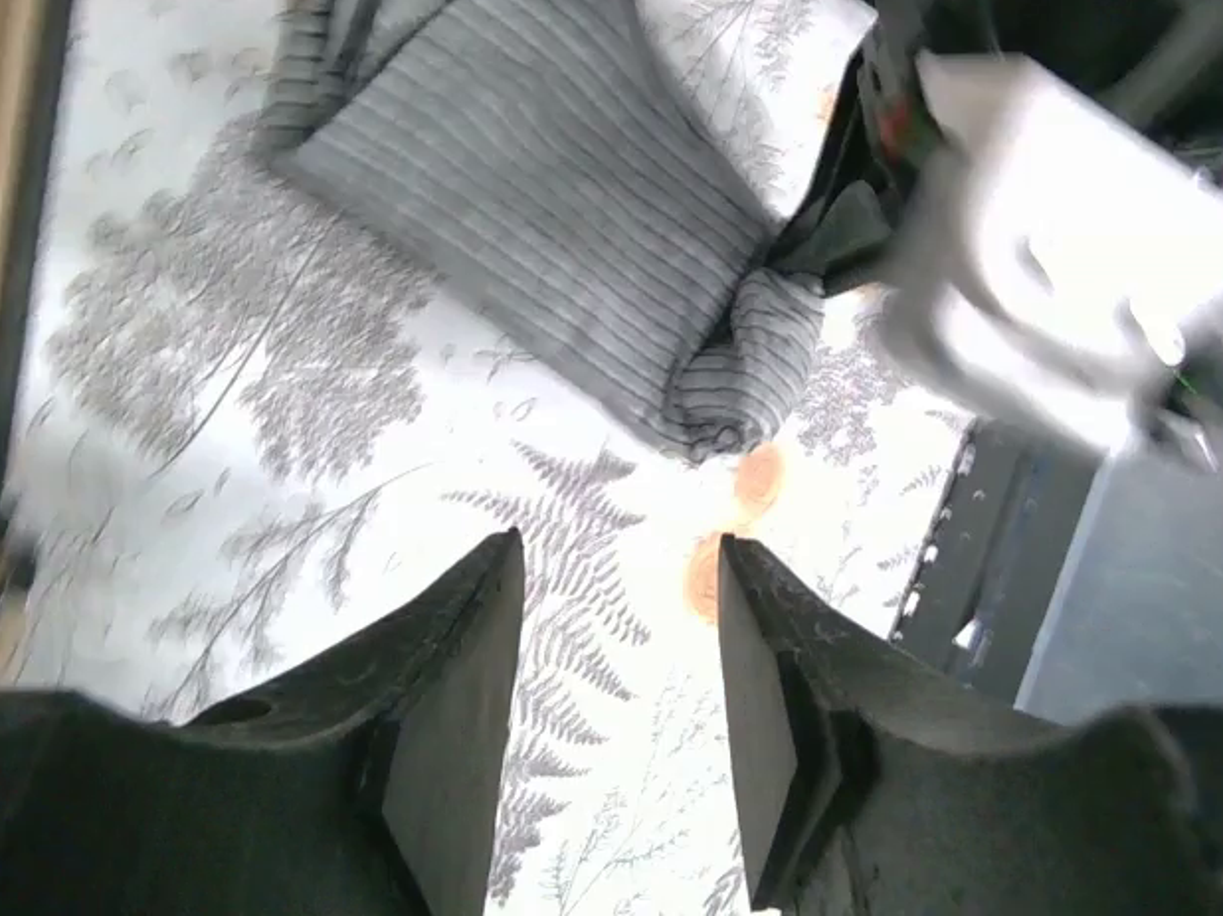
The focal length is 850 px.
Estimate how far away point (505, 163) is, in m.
0.25
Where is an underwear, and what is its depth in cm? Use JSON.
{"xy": [529, 184], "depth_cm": 25.6}
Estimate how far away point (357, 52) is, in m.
0.22
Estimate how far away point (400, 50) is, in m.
0.23
